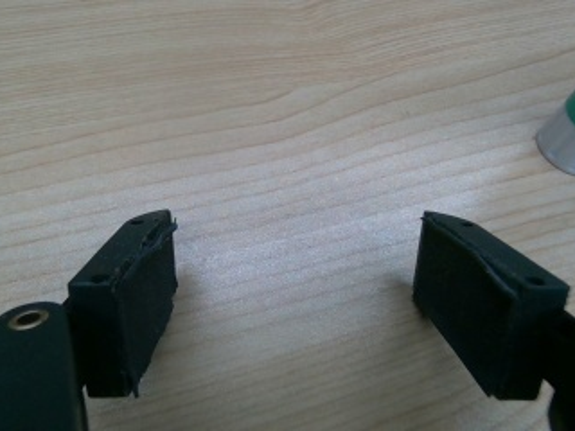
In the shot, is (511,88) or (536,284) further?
(511,88)

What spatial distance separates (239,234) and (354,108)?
6.4 centimetres

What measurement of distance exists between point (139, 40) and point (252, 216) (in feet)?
0.310

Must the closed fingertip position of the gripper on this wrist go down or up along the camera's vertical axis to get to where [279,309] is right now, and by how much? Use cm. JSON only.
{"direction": "down", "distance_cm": 1.8}

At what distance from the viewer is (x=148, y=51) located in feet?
0.495

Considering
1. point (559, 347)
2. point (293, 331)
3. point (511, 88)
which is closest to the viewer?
point (559, 347)

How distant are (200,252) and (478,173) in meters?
0.092

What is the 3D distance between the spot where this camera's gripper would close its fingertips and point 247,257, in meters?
0.013

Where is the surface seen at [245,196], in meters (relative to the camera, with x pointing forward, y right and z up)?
(0.121, -0.013, 0.006)

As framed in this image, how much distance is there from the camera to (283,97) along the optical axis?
142 mm

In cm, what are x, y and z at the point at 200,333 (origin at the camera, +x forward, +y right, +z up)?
(9.9, -2.3, -3.0)

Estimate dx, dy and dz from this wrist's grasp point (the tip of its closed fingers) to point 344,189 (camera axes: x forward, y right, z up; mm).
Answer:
(10, 17, 16)

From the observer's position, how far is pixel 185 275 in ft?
0.350

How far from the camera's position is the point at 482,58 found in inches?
6.29

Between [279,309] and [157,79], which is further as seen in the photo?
[157,79]

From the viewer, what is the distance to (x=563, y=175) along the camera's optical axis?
13.3 centimetres

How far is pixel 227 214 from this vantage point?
117 mm

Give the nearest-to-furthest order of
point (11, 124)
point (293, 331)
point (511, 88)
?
point (293, 331) → point (11, 124) → point (511, 88)

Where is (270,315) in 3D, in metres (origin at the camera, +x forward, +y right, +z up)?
(0.103, -0.005, -0.026)

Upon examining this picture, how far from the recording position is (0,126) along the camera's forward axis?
12.7cm

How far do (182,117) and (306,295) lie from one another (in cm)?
7.5

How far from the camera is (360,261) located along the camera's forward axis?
0.369 feet

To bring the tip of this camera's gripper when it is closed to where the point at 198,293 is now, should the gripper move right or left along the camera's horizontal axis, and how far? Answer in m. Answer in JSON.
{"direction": "left", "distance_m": 0.025}

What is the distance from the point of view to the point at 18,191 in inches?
4.55

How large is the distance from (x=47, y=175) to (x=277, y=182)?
74 mm

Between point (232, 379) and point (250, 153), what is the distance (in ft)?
0.229

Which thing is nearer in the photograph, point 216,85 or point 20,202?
point 20,202
